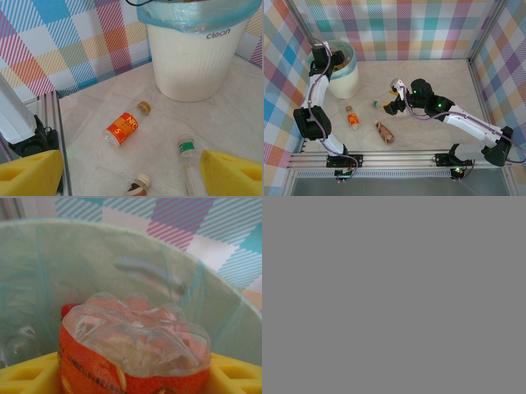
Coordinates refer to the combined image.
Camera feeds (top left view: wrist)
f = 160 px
Prompt: Tell me how far into the scene the spot at (x=255, y=25) sits, measured from the camera. Measure in cm. A rough figure will do. Use a full sentence.
Response: The distance between the camera and the spot at (x=255, y=25) comes out to 55 cm.

Prompt: Tell me whether the spot at (x=204, y=26) is closer to the camera than the spot at (x=89, y=160). Return a boolean.
Response: True

Prompt: distance from camera to the worktop seen at (x=229, y=122)? Measure in cm. A rough figure will do. Use a full sentence.
Response: Seen from the camera, the worktop seen at (x=229, y=122) lies at a depth of 44 cm.

Prompt: closer to camera: the spot at (x=249, y=105) or the spot at (x=119, y=188)? Use a full sentence.
Response: Weighing the spot at (x=249, y=105) against the spot at (x=119, y=188) for camera distance, the nearer is the spot at (x=119, y=188).

Prompt: The NFC bottle seen at (x=123, y=128) — depth? Measure in cm. A rough figure will do. Use a full sentence.
Response: The NFC bottle seen at (x=123, y=128) has a depth from the camera of 42 cm.

Prompt: What is the depth value of the spot at (x=200, y=120)? Measure in cm. A rough figure will do. Use a full sentence.
Response: The distance between the lens and the spot at (x=200, y=120) is 46 cm.

Prompt: Distance of the spot at (x=64, y=143) from the lens? Measure in cm. A rough figure will do. Use a full sentence.
Response: The distance between the lens and the spot at (x=64, y=143) is 49 cm.

